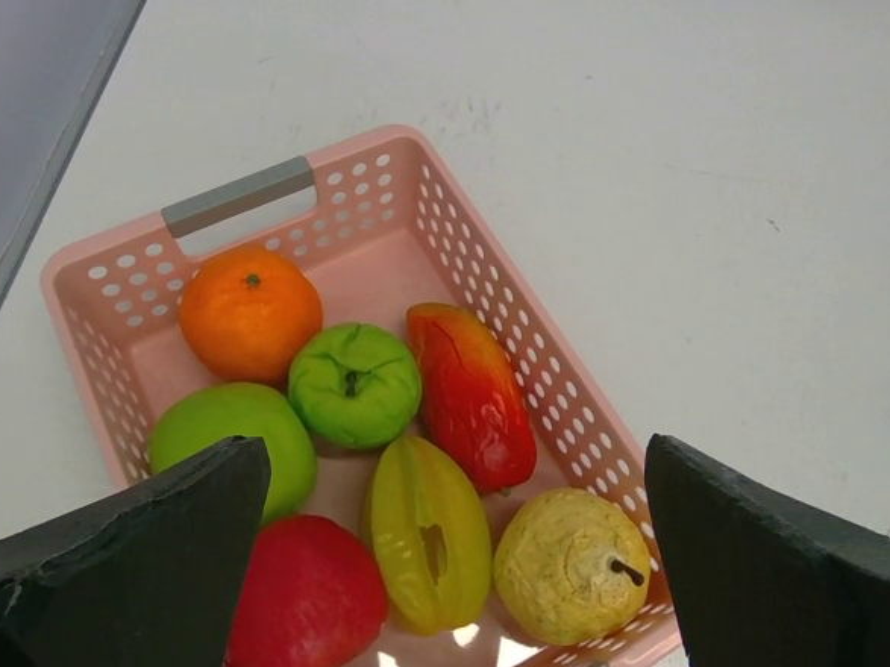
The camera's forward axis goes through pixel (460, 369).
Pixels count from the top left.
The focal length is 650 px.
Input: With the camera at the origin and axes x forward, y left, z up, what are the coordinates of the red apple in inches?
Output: [10.7, 2.3, -3.8]
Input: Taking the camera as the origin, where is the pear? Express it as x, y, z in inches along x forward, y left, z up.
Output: [10.8, -2.1, -3.3]
